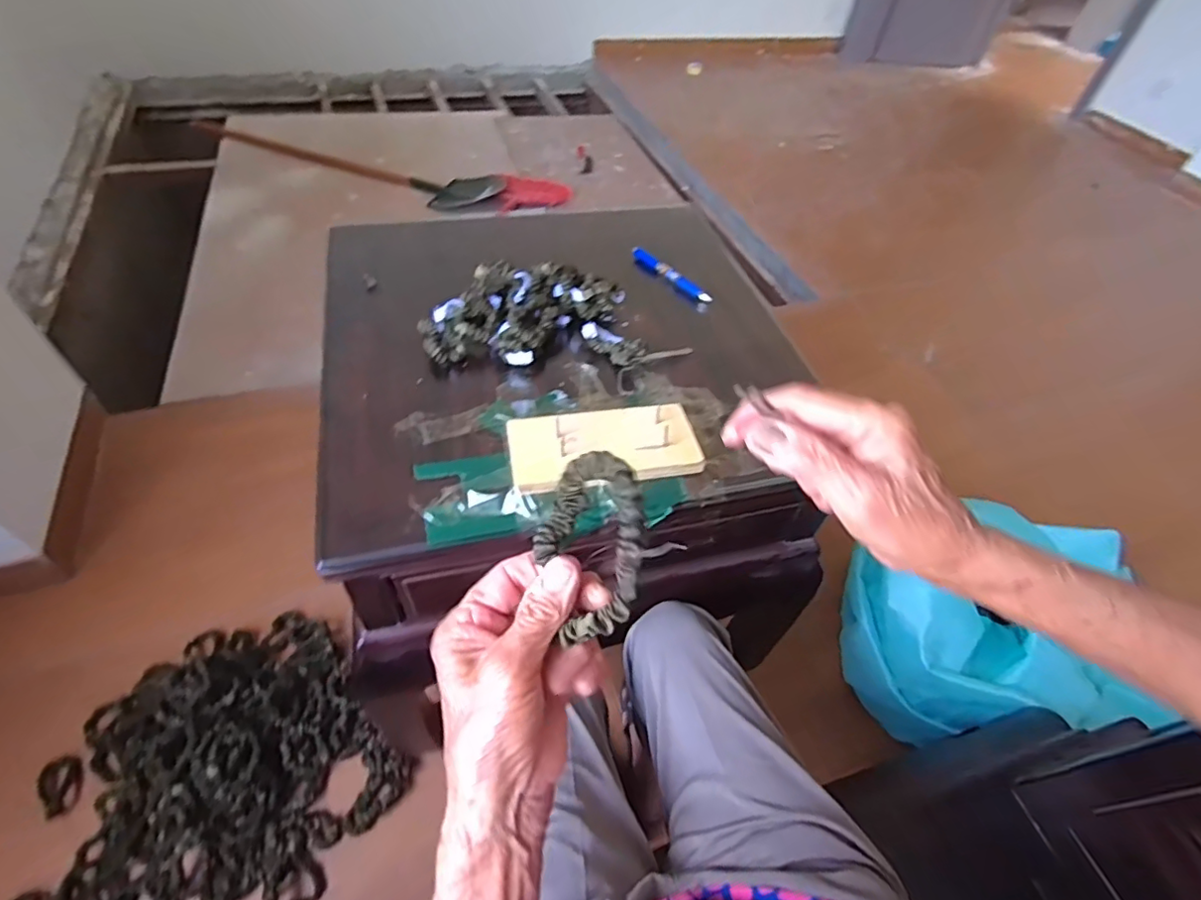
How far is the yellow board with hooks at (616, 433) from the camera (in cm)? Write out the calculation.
Edge pixels: (509, 458), (696, 435)
True size ≈ 18.7 cm
Size in the image = sqrt((696 - 509)^2 + (458 - 435)^2) = 188 px
Focal length ≈ 580 px
Distance from the camera = focal length * true size / size in the image = 580 * 18.7 / 188 = 57.7 cm
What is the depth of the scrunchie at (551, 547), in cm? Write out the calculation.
Edge pixels: (572, 459), (619, 626)
True size ≈ 8.2 cm
Size in the image = sqrt((619 - 572)^2 + (626 - 459)^2) = 173 px
Distance from the camera = focal length * true size / size in the image = 580 * 8.2 / 173 = 27.5 cm
